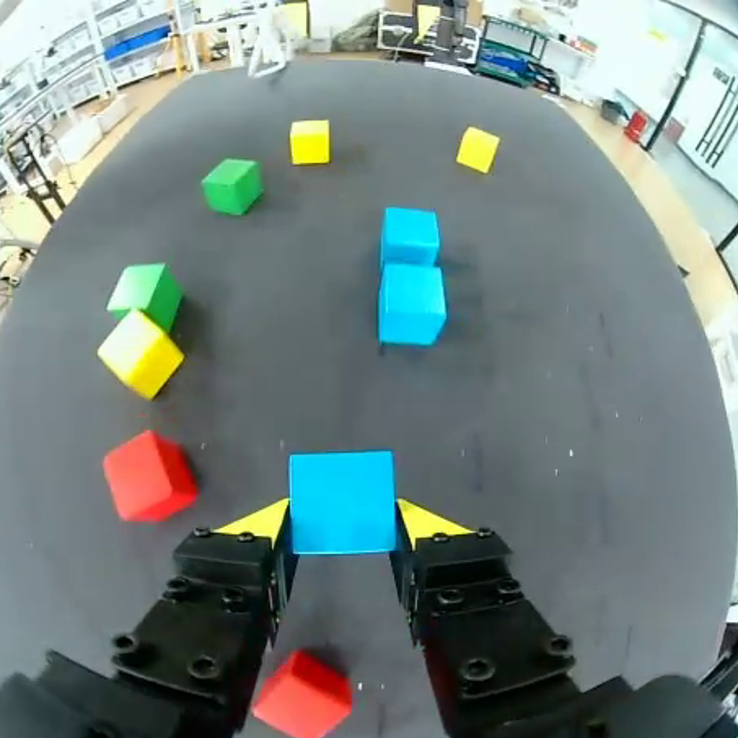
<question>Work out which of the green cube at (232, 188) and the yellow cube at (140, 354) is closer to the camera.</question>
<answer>the yellow cube</answer>
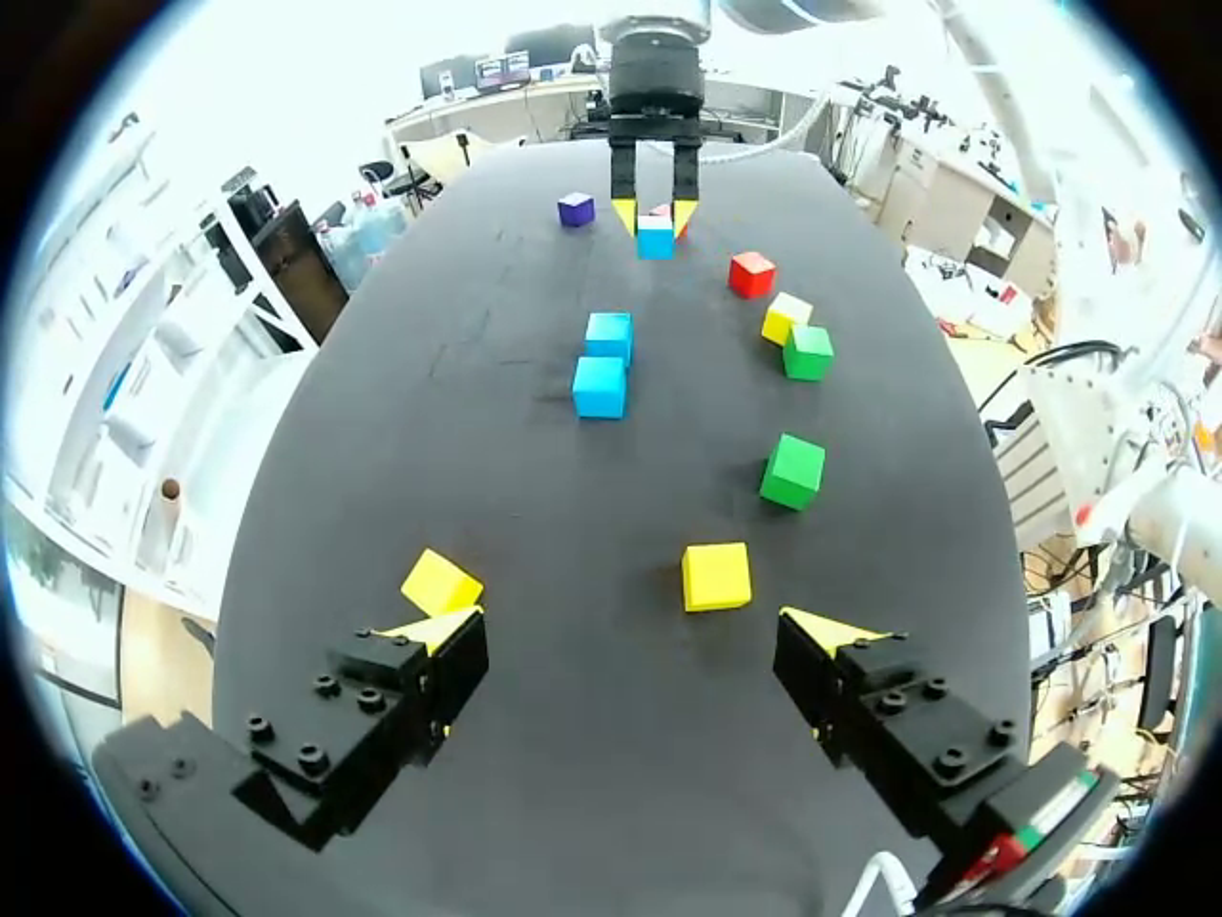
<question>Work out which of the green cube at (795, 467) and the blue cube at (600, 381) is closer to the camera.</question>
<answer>the green cube</answer>
